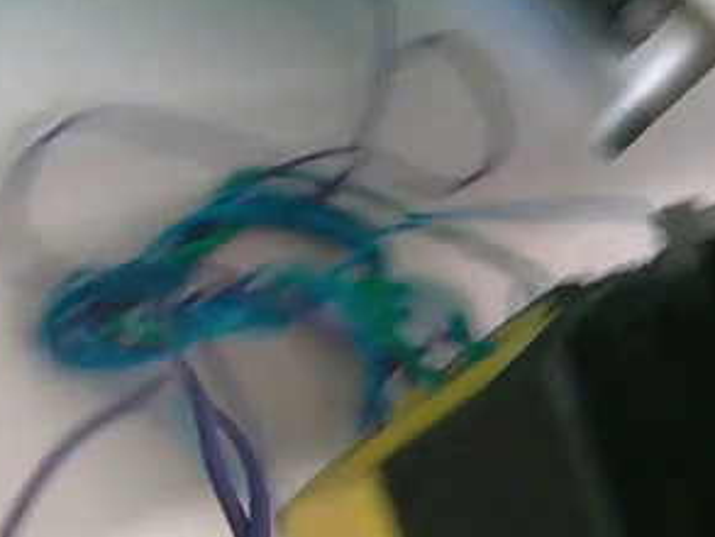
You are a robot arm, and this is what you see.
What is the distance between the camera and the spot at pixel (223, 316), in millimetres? Roughly 228 mm
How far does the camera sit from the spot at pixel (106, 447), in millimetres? Roughly 208 mm
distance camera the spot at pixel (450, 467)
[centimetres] Roughly 14.5 cm
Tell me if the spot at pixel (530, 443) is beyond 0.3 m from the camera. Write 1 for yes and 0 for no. 0
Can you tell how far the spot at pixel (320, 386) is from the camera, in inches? Roughly 9.6 in
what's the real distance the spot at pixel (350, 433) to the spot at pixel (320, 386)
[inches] Roughly 0.5 in
